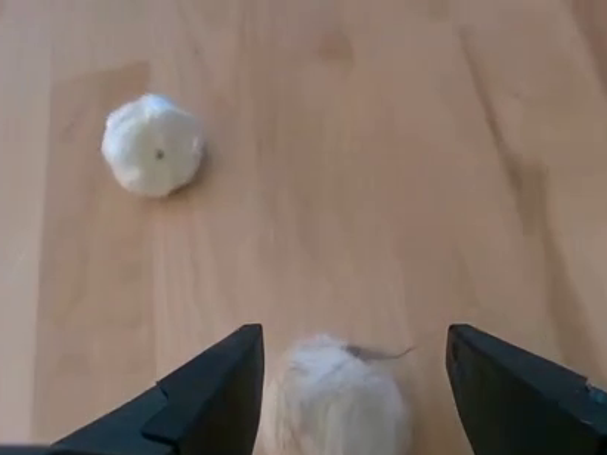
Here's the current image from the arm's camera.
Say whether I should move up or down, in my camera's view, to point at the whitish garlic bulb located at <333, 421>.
Down

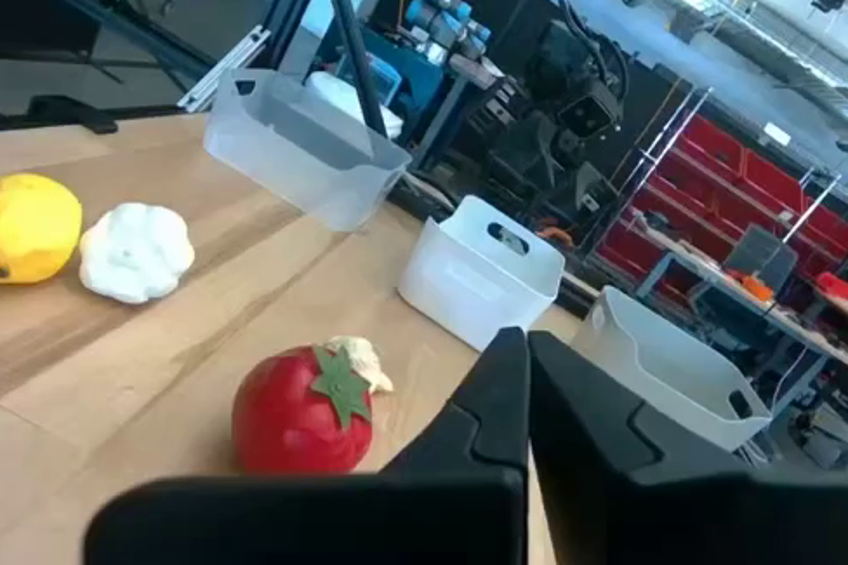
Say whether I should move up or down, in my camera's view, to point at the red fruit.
Down

